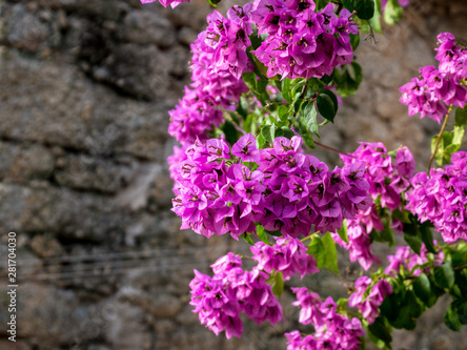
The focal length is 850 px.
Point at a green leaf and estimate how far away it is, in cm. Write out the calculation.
Location: (330, 253)
Edge pixels: (327, 232), (336, 273)
Span in pixels = √((336 − 327)² + (273 − 232)²) = 42 px
Actual span ≈ 6.3 cm
Distance from the camera = focal length × actual span / span in pixels = 850 × 6.3 / 42 = 127.5 cm
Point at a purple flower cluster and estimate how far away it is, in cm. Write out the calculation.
Location: (265, 188)
Edge pixels: (175, 184), (368, 197)
Span in pixels = √((368 − 175)² + (197 − 184)²) = 193 px
Actual span ≈ 23.4 cm
Distance from the camera = focal length × actual span / span in pixels = 850 × 23.4 / 193 = 103.1 cm
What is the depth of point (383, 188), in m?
1.263
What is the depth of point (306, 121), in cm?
111.9
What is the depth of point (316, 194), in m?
1.022
